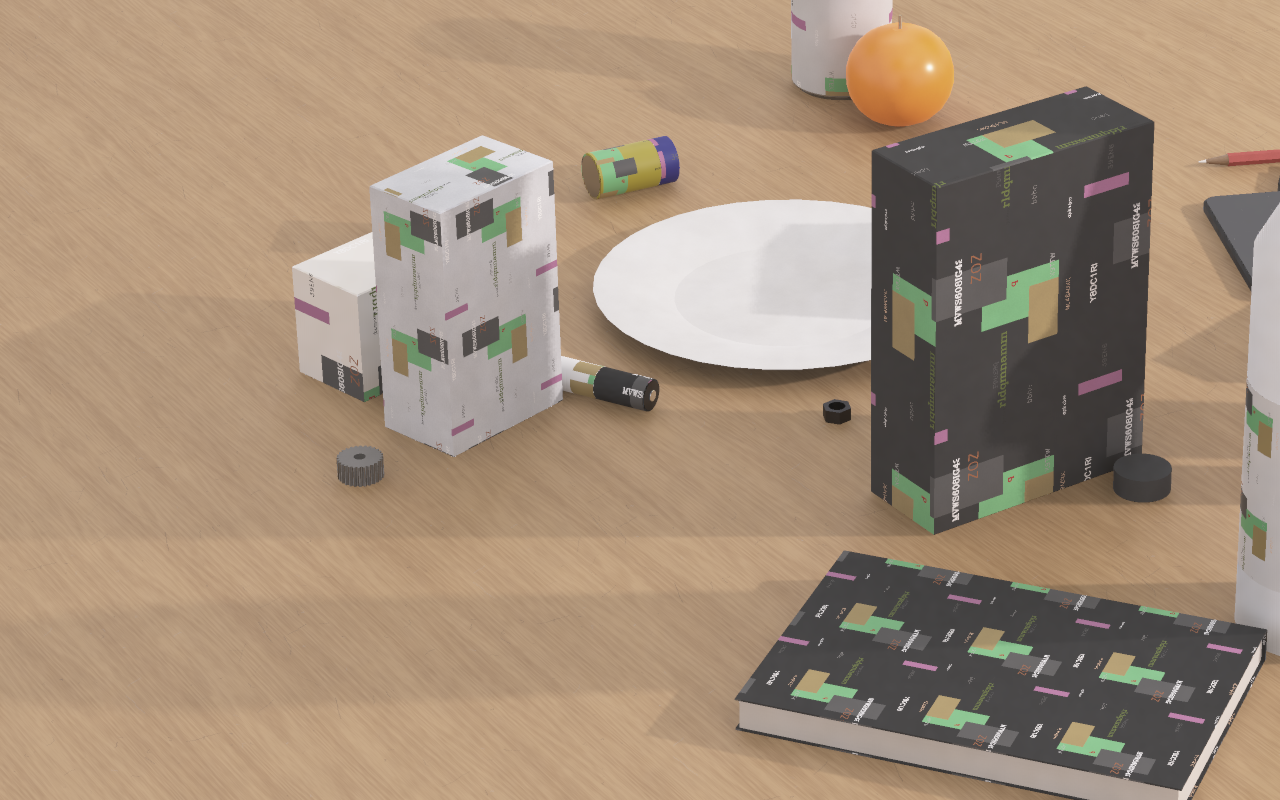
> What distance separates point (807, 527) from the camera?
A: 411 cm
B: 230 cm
B
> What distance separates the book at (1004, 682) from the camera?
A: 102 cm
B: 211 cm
B
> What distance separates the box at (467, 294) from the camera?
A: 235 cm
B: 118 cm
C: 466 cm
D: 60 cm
A
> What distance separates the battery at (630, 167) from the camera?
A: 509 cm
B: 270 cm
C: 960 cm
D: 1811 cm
B
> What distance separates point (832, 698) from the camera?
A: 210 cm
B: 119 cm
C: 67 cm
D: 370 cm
A
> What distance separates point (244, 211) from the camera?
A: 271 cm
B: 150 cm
A
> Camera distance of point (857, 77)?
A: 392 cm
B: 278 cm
B
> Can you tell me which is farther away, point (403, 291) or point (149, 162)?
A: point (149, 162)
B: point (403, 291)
A
